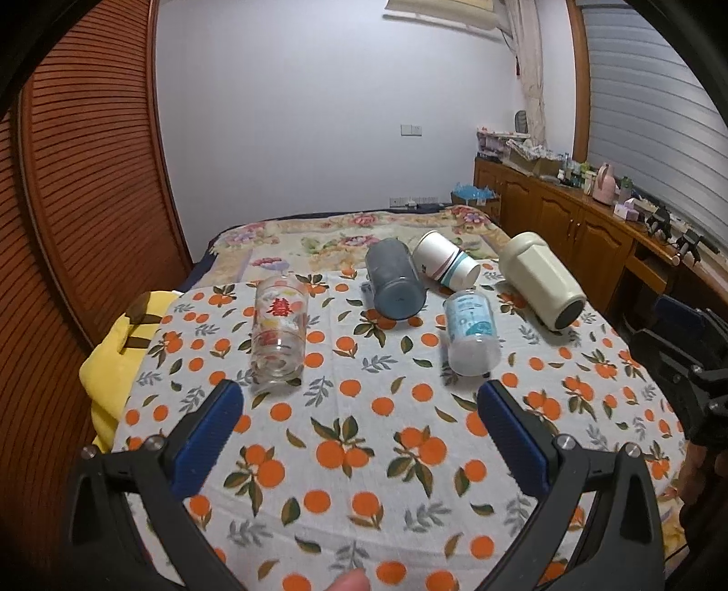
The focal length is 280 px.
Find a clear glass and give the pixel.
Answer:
(278,334)

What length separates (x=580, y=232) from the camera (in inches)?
45.71

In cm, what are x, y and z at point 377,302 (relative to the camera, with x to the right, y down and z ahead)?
(1.8, 0.0, 32.8)

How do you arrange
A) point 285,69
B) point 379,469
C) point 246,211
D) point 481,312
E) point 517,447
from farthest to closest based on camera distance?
point 246,211
point 285,69
point 481,312
point 379,469
point 517,447

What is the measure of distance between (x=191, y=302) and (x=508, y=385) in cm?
45.1

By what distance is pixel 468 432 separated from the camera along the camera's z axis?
8.76 inches

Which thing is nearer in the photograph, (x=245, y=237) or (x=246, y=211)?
(x=245, y=237)

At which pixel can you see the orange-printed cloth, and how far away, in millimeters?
[364,437], 225 millimeters

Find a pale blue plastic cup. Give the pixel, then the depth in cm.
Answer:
(470,333), 25.4 cm

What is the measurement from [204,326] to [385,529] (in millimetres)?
325

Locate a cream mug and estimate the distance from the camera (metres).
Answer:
(542,281), 0.314 metres

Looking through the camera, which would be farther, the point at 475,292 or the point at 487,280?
the point at 487,280

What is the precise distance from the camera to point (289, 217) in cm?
135.8

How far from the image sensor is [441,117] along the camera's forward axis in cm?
181.4

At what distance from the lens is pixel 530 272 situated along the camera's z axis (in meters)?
0.331

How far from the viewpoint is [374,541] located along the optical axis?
0.149 meters

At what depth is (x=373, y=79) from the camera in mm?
1570

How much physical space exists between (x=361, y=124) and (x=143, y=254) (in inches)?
68.01

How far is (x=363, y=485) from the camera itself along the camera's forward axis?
188 millimetres

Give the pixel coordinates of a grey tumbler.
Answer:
(395, 285)

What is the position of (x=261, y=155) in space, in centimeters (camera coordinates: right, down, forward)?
(-74.5, -109.3, 177.8)

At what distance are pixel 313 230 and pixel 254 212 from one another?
1066mm

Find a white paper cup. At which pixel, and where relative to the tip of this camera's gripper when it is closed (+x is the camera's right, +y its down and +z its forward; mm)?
[446, 267], offset (117, -82, 241)
